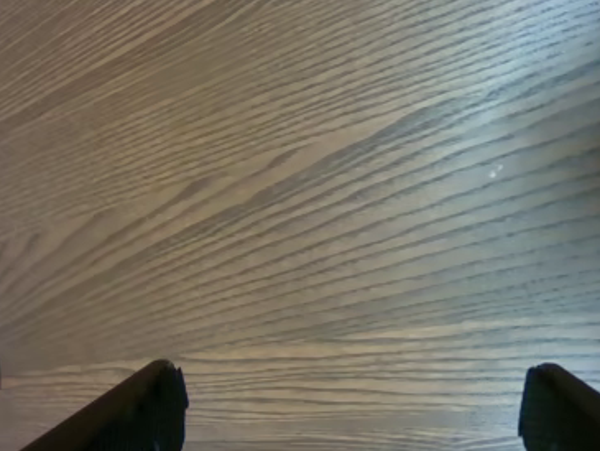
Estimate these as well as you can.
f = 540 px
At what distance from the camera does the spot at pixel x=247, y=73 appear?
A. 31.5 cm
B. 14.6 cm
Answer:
A
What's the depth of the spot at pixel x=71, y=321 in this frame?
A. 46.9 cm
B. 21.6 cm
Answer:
A
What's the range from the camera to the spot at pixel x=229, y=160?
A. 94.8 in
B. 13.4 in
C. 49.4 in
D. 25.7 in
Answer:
B
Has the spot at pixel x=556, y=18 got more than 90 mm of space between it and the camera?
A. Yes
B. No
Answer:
A
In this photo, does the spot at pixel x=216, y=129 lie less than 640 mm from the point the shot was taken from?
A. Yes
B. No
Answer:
A
